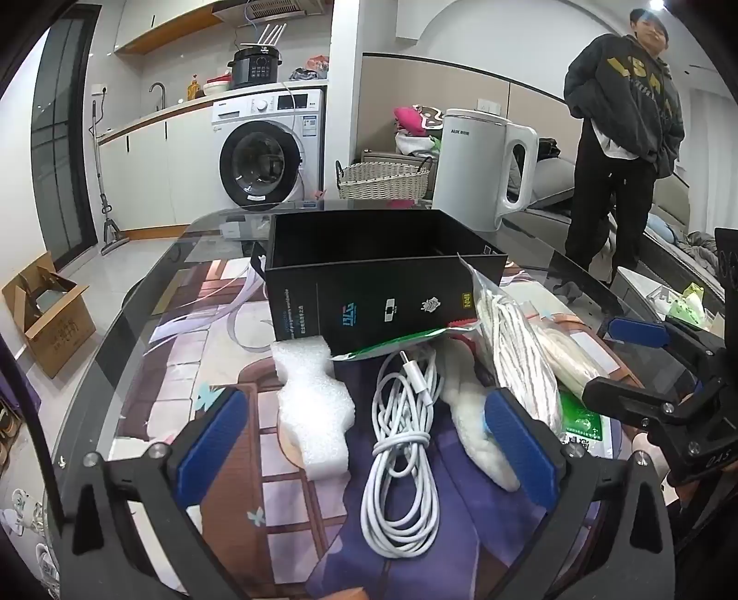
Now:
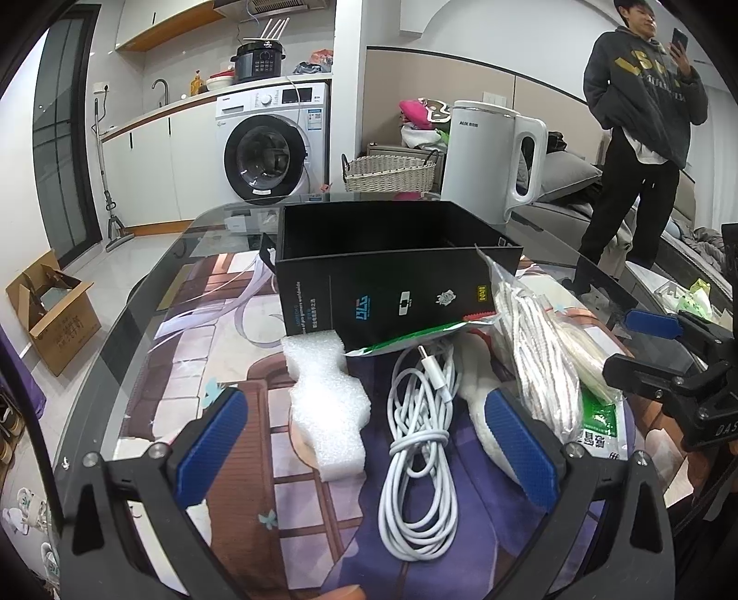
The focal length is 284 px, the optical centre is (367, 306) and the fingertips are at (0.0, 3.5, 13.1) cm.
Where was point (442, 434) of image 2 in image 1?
[422, 436]
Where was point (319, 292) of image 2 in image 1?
[308, 299]
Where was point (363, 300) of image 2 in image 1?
[350, 307]
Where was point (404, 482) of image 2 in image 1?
[386, 481]
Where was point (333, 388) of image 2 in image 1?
[319, 391]
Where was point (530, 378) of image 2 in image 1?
[509, 382]
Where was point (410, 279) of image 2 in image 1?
[395, 287]
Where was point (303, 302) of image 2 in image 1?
[291, 309]
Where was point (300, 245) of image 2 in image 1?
[291, 253]
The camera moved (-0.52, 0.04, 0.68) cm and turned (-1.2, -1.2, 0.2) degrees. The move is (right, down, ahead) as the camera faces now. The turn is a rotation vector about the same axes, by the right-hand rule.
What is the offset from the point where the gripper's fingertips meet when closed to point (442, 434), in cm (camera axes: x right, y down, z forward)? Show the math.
Same point in image 1: (422, 436)
Lens distortion: too large to triangulate
Estimated depth ≈ 12.3 cm
Right of the camera ≈ 3.6 cm
Down from the camera ≈ 6.1 cm
From the fingertips = (right, down, depth) − fingertips = (3.6, 6.1, 12.3) − (0.0, 3.5, 13.1) = (3.6, 2.6, -0.8) cm
Between the fingers? no
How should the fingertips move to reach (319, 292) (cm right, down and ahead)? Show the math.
Same point in image 1: (308, 299)
Lens distortion: small
Without the rotation = (308, 299) rotated by (1.2, 1.2, -0.2) degrees = (314, 293)
Disparity in x = 314 − 319 = -5 px, too small to triangulate
Estimated depth ≈ 17.1 cm
Right of the camera = (x − centre x) × depth / focal length = (319 − 367) × 17.1 / 284 = -2.9 cm
Down from the camera = (y − centre y) × depth / focal length = (292 − 306) × 17.1 / 284 = -0.8 cm
From the fingertips = (right, down, depth) − fingertips = (-2.9, -0.8, 17.1) − (0.0, 3.5, 13.1) = (-2.9, -4.3, 4.0) cm
Between the fingers? no
